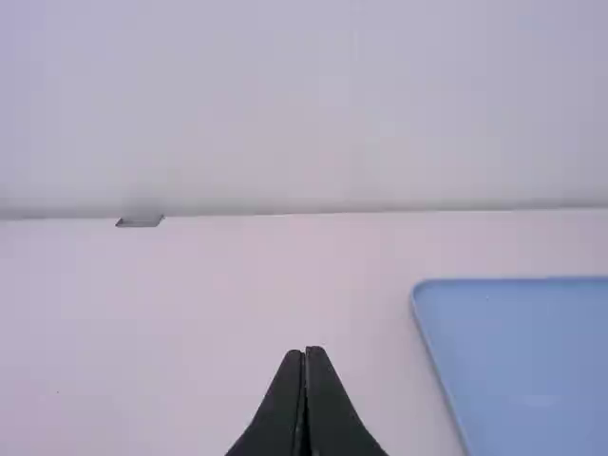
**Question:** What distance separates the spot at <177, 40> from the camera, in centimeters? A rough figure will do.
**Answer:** 48cm

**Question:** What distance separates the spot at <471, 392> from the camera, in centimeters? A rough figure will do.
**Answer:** 30cm

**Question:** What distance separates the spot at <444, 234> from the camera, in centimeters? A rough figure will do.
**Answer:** 52cm

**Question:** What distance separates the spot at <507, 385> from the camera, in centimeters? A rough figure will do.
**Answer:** 31cm

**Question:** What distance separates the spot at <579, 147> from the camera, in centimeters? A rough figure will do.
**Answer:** 55cm

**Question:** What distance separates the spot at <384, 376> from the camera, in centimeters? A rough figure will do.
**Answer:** 32cm

